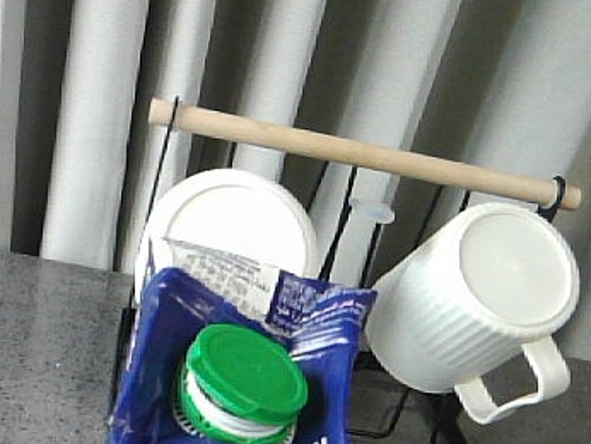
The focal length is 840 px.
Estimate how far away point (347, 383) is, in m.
0.206
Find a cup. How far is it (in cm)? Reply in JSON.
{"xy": [480, 296], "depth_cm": 41.6}
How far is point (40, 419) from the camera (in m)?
0.477
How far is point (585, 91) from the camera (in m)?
0.585
